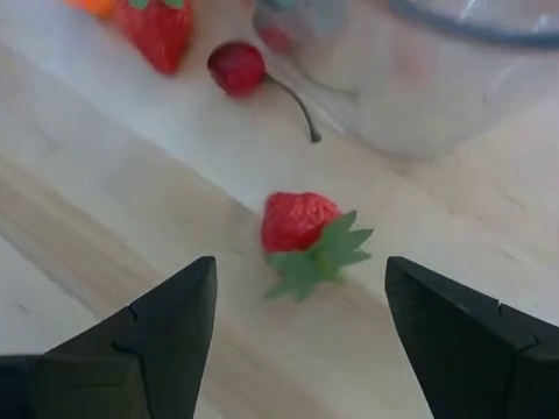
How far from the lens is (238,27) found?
0.163 meters

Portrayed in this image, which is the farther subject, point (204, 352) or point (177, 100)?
point (177, 100)

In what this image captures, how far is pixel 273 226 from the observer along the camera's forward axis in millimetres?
133

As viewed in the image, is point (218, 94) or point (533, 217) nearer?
point (533, 217)

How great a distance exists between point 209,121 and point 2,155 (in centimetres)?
10.5

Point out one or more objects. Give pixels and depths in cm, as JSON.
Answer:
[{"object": "green leafy cap", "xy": [331, 250], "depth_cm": 13.3}]

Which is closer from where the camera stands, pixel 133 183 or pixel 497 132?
pixel 497 132

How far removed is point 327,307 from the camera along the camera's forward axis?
144 mm

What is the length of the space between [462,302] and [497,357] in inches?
0.57

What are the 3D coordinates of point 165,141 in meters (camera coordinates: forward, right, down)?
(0.164, -0.049, -0.030)

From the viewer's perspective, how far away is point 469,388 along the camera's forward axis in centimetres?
7.1

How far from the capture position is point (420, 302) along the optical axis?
3.44 inches

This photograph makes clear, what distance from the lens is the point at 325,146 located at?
0.151 metres

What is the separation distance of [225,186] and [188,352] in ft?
0.288

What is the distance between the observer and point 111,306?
16.0 centimetres

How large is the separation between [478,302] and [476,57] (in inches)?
4.26

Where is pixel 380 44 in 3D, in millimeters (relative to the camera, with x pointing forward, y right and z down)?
(152, 40, -66)

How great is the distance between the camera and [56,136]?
6.88 inches
